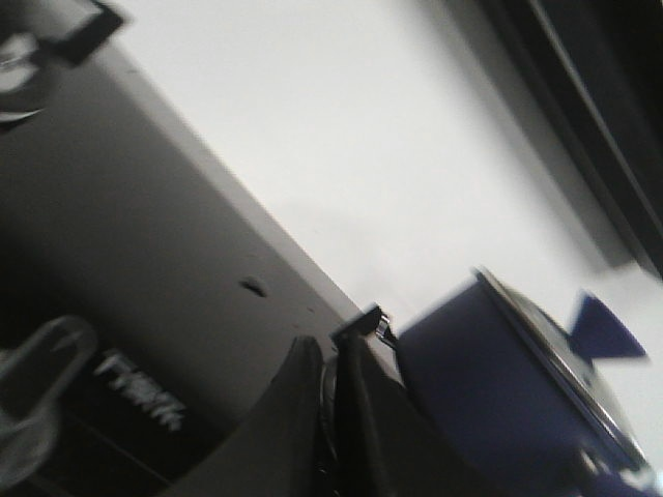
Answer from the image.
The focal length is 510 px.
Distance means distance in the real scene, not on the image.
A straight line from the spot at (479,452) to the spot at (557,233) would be 15.9 inches long.
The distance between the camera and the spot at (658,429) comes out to 30.0 inches.
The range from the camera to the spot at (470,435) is 11.6 inches.
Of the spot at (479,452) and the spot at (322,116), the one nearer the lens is the spot at (479,452).
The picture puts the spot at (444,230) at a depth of 24.1 inches.
